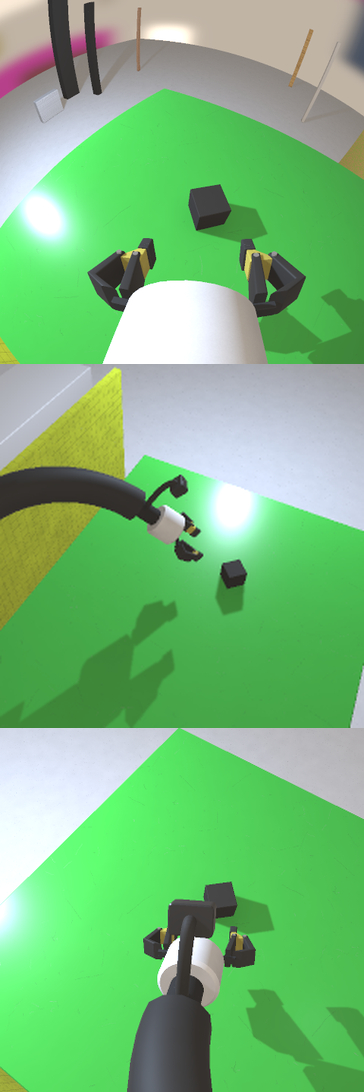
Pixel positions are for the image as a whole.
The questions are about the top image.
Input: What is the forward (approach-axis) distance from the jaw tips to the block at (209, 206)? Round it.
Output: About 0.10 m.
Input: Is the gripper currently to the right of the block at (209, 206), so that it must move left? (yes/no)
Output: No.
